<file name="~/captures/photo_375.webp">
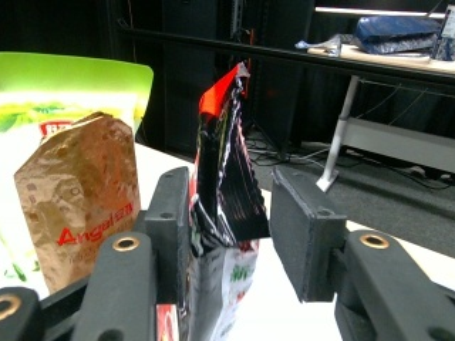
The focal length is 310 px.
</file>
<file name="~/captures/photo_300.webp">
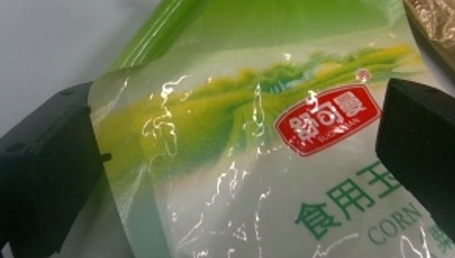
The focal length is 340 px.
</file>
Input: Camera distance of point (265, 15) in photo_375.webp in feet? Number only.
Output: 5.8
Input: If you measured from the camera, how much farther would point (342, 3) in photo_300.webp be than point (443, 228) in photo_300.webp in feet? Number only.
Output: 0.2
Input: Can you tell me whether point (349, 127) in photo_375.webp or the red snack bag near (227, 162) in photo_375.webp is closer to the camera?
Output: red snack bag near (227, 162) in photo_375.webp
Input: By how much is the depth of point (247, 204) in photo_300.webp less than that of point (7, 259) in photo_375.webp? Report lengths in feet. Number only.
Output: 0.5
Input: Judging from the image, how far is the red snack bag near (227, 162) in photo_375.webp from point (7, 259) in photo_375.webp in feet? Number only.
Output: 0.9
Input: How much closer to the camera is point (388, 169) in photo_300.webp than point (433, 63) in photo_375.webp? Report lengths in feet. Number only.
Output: 3.0
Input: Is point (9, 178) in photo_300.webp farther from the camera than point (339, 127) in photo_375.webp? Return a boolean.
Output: False
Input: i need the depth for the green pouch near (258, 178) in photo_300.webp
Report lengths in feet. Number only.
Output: 0.3
